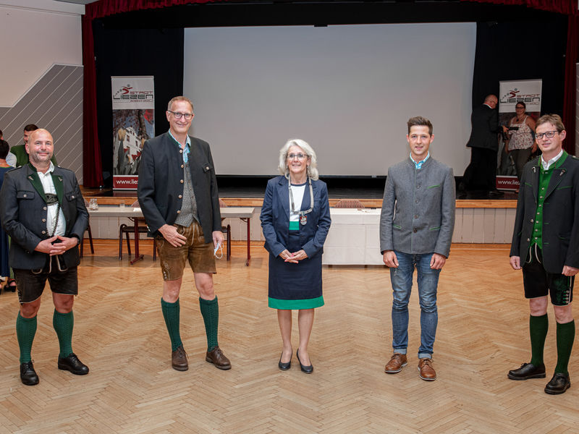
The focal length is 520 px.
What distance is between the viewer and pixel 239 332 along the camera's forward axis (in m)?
3.95

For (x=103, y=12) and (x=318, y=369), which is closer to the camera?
(x=318, y=369)

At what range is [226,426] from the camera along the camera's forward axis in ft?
8.50

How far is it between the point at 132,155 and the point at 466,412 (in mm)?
7199

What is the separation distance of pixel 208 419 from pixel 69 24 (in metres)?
8.11

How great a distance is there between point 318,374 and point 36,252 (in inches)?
71.1

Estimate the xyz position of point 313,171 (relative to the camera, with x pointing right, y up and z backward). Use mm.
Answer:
(144, 281, -3182)

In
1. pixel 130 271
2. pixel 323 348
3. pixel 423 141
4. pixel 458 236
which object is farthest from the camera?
pixel 458 236

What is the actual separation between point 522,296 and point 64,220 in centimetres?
409

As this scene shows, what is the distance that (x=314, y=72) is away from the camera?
29.5 feet

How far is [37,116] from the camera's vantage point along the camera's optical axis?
849 centimetres

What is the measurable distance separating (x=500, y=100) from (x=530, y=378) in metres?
6.48

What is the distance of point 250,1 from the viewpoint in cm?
789

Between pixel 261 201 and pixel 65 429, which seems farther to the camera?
pixel 261 201

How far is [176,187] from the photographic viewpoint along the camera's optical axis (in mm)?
3105

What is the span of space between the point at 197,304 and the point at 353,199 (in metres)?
3.32

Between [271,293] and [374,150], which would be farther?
[374,150]

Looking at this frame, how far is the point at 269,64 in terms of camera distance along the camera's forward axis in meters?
9.03

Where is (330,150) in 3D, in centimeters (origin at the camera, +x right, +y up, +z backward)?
(72, 117, -916)

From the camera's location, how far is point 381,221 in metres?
3.17

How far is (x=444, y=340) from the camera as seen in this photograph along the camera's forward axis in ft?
12.5

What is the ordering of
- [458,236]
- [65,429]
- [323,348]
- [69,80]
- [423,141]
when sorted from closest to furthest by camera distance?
[65,429], [423,141], [323,348], [458,236], [69,80]

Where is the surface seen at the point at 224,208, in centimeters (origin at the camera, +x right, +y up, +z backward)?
(-80, 10, -642)
